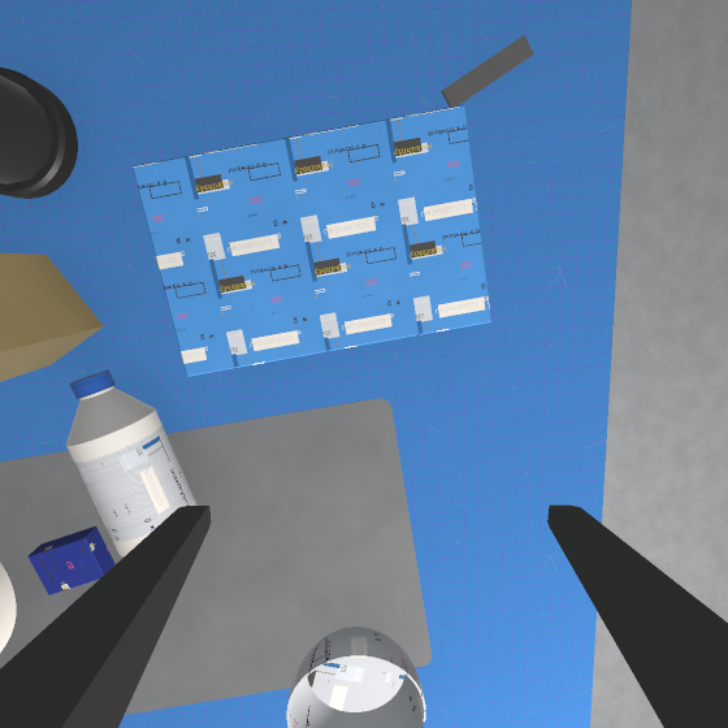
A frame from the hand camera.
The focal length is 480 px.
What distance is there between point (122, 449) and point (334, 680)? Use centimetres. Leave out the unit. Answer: 31.4
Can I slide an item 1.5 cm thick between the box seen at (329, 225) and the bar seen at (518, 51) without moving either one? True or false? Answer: true
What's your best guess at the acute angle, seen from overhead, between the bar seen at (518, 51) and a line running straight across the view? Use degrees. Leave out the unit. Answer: 33
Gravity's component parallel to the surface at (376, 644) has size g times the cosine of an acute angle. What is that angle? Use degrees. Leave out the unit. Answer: 8
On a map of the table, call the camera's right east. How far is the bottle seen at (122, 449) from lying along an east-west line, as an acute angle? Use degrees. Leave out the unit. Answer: 72
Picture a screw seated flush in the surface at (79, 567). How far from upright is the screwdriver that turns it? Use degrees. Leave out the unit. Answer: 0
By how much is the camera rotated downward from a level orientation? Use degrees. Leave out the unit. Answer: 78
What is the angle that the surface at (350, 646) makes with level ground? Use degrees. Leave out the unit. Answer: 86
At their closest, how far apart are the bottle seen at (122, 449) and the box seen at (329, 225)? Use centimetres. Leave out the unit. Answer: 6.6
